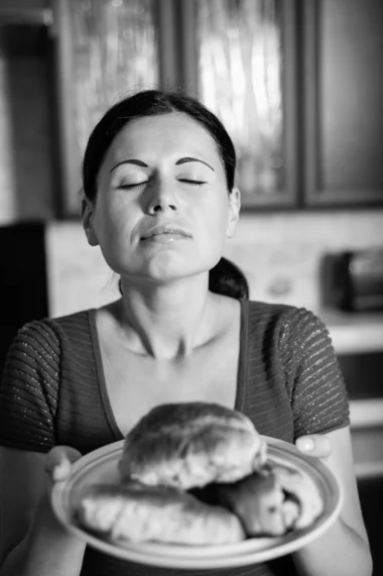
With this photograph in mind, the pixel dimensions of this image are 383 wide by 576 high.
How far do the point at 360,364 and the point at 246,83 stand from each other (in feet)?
4.58

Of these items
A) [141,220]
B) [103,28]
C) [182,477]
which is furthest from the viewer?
[103,28]

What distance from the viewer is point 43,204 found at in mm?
2918

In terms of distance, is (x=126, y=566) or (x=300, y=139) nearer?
(x=126, y=566)

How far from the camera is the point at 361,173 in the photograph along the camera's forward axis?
2711 millimetres

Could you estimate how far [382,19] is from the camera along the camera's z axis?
2.64 m

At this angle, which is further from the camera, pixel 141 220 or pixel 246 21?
pixel 246 21

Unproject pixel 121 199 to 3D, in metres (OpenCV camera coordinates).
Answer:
(-0.10, -0.12, 0.87)

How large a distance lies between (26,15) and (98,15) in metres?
0.34

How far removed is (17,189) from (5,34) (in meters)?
0.72

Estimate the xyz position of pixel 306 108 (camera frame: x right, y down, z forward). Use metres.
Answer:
(0.47, -0.74, 2.60)

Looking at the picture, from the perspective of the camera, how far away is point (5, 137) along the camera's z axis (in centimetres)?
286

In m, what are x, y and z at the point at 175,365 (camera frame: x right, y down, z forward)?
(-0.02, 0.12, 0.97)

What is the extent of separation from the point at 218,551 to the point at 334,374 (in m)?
0.53

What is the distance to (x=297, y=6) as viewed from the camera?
8.33 feet

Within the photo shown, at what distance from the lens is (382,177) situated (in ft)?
8.96

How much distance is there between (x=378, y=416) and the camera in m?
2.64

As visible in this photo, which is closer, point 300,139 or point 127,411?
point 127,411

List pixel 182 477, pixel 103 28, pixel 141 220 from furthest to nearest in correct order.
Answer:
pixel 103 28
pixel 141 220
pixel 182 477

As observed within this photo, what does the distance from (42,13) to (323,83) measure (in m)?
1.13

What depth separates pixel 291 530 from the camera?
1.85 feet

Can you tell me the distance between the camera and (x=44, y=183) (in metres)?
2.91

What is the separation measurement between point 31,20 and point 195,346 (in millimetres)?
1701
